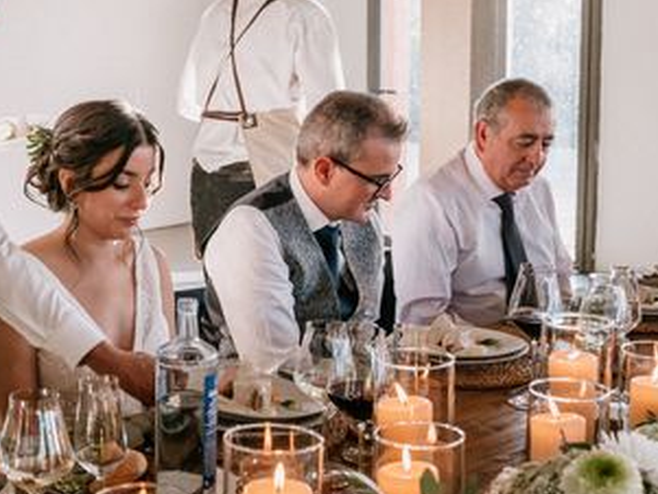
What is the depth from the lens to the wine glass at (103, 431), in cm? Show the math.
Opposite edges: (89, 370), (102, 479)
True span across the line of sight ≈ 14.6 cm
Apparent span = √((102 - 89)² + (479 - 370)²) = 110 px
Focal length ≈ 1270 px
Depth = focal length × true span / apparent span = 1270 × 14.6 / 110 = 168.6 cm
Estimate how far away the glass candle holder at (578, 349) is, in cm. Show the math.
Opposite edges: (539, 344), (618, 344)
True span across the line of sight ≈ 12.8 cm
Apparent span = 618 - 539 = 79 px
Depth = focal length × true span / apparent span = 1270 × 12.8 / 79 = 205.8 cm
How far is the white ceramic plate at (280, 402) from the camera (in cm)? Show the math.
Opposite edges: (218, 406), (322, 403)
True span across the line of sight ≈ 16.1 cm
Apparent span = √((322 - 218)² + (406 - 403)²) = 104 px
Depth = focal length × true span / apparent span = 1270 × 16.1 / 104 = 196.6 cm
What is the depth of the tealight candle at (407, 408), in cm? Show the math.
Opposite edges: (373, 408), (434, 408)
True span across the line of sight ≈ 8.5 cm
Apparent span = 434 - 373 = 61 px
Depth = focal length × true span / apparent span = 1270 × 8.5 / 61 = 177.0 cm
